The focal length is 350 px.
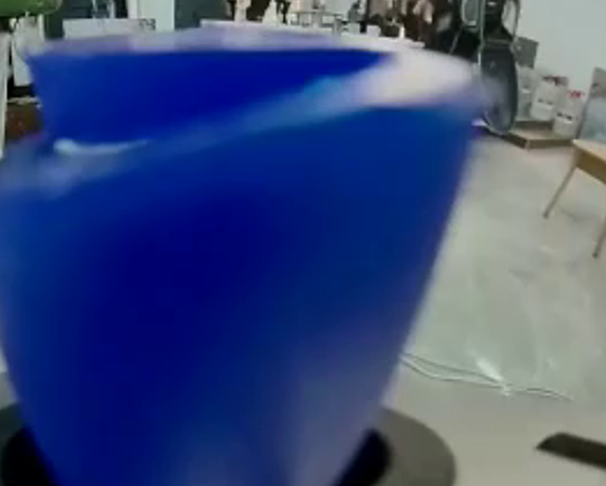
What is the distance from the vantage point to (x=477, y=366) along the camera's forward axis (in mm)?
1075

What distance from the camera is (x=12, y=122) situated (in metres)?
1.54

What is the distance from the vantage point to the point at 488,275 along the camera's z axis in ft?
4.95

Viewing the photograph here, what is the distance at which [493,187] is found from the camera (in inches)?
92.23
